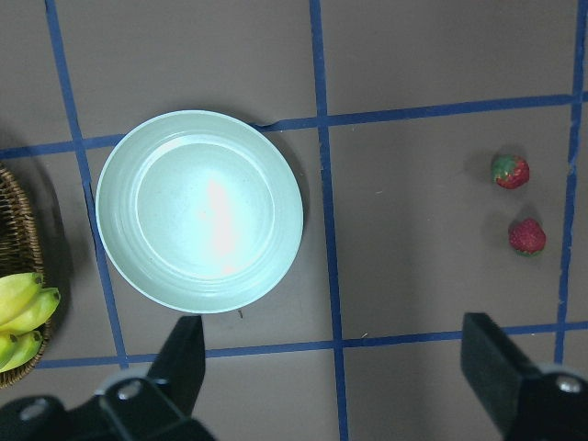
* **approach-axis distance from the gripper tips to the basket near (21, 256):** 0.261 metres
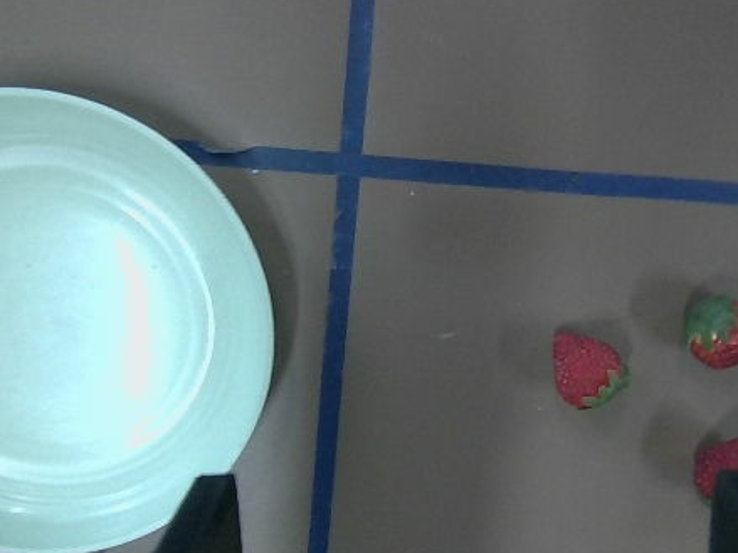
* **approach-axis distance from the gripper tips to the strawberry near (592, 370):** 0.181 metres
